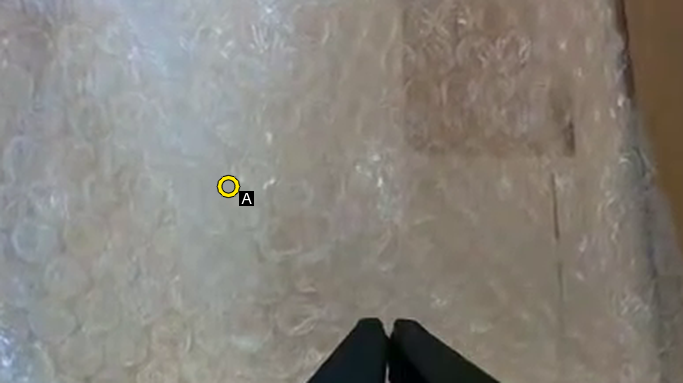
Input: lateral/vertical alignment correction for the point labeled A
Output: Left: 3.5 cm; up: 2.8 cm.
